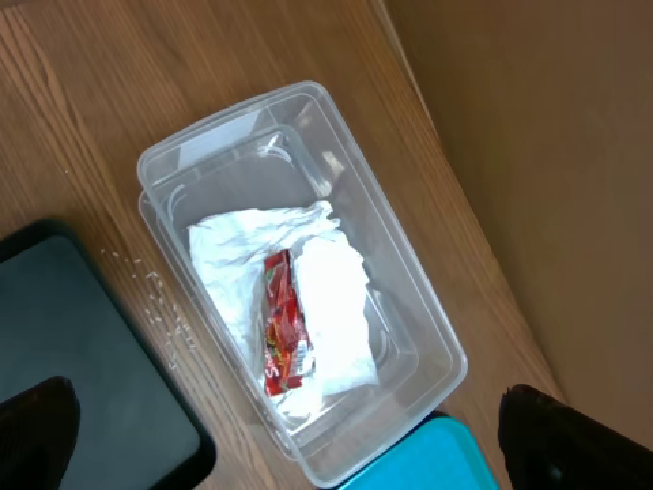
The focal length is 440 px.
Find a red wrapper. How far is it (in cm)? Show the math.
Position in the image: (287, 342)
Opposite edges: (288, 251), (288, 389)
Span in pixels = 389 - 251 = 138 px
Physical span: about 13.0 cm
Distance = focal length * physical span / span in pixels = 440 * 13.0 / 138 = 41.4 cm
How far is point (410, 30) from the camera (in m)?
0.551
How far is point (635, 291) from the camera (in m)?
0.434
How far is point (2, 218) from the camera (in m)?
0.396
